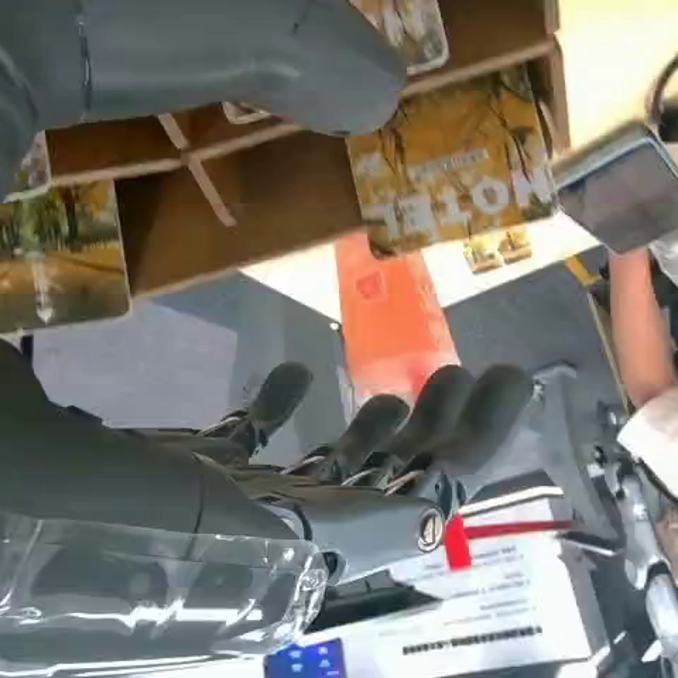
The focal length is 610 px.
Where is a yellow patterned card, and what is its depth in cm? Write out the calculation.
Position in the image: (451, 168)
Endpoints: (356, 186), (544, 139)
Span in the image = √((544 - 356)² + (186 - 139)²) = 194 px
Real span ≈ 5.6 cm
Depth = focal length × real span / span in the image = 610 × 5.6 / 194 = 17.6 cm
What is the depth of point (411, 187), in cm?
18.1
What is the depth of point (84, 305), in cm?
19.0
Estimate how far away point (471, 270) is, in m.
0.539
